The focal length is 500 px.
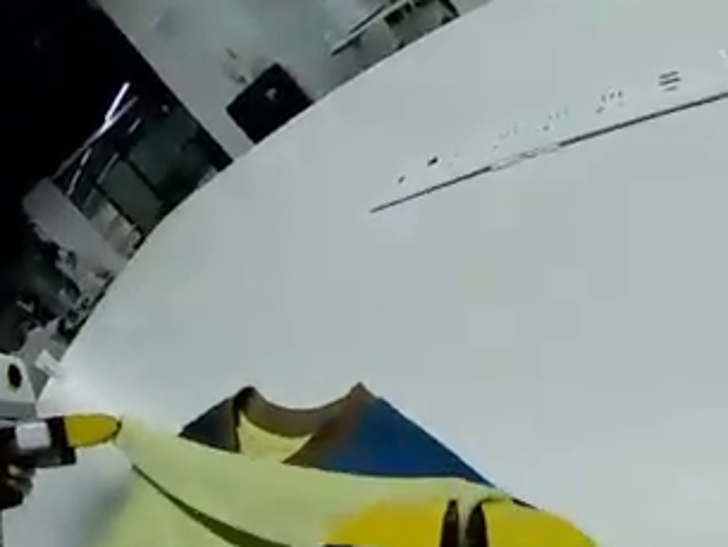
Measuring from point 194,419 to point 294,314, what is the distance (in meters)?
0.124

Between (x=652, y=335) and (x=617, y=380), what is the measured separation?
0.073ft

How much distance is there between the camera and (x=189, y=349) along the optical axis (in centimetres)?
51.1

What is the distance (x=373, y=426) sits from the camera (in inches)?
8.81

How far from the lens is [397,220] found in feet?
1.225

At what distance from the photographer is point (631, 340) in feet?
0.554

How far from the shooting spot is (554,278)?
8.67 inches

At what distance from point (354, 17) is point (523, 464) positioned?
2.557 m

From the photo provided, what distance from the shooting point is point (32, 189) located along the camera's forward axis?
481.8cm

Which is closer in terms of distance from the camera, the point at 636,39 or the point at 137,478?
the point at 636,39

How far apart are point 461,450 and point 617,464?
0.219 ft

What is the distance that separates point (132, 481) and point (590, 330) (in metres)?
0.395

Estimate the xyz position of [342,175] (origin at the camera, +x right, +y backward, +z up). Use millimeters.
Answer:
(-25, -551, 107)

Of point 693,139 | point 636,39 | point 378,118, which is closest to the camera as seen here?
point 693,139

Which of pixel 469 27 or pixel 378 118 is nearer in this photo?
pixel 378 118

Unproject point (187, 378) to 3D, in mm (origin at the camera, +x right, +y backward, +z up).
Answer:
(-174, -463, -101)

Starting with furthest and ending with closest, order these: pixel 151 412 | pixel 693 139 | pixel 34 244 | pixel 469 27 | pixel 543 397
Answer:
pixel 34 244 → pixel 469 27 → pixel 151 412 → pixel 693 139 → pixel 543 397

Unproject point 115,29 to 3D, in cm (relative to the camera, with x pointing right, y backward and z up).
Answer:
(-192.0, -311.2, 174.6)

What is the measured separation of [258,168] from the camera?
3.202 feet

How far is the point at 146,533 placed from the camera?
0.306 m

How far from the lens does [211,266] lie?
689 mm

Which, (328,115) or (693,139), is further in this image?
(328,115)

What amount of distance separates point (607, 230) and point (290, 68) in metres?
2.603
